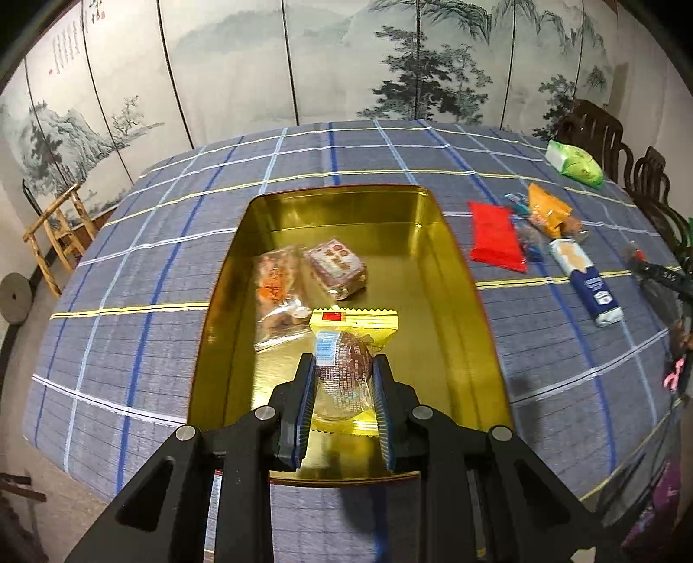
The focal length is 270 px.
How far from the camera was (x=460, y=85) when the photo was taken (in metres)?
0.801

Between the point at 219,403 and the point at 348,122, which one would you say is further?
the point at 348,122

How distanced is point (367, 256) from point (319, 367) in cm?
16.1

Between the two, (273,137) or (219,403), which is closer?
(219,403)

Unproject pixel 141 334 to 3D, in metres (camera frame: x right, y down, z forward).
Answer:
(-0.202, 0.040, 0.207)

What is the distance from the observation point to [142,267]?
0.266m

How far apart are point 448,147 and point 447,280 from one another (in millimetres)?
356

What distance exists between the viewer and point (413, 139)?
442mm

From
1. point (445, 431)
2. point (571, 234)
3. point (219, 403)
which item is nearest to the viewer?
point (445, 431)

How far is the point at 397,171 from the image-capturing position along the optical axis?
0.354 metres

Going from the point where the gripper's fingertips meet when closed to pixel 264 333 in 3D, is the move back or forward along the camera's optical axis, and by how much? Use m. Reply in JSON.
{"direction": "forward", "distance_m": 0.069}

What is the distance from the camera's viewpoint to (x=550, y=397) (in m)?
0.153

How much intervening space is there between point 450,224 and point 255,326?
0.229m

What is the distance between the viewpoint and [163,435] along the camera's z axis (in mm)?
150

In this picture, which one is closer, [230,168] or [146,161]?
[230,168]

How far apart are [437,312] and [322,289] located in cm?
9.8

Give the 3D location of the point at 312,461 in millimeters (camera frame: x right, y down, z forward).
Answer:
(-21, 107, 145)

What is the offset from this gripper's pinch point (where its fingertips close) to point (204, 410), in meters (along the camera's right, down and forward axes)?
(-0.084, 0.035, 0.003)

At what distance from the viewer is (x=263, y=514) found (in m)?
0.043

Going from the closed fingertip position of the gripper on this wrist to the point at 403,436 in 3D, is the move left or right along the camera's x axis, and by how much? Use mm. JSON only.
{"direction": "right", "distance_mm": 18}

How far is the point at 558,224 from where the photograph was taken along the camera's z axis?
248 millimetres

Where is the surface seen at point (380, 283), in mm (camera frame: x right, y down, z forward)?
(31, -9, 230)

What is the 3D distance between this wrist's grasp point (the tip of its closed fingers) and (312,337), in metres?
0.073

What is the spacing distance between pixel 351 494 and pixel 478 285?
7.89 inches

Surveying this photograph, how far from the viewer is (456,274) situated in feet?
0.612

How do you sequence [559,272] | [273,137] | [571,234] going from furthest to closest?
[273,137] > [571,234] > [559,272]

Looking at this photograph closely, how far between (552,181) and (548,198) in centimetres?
20.6
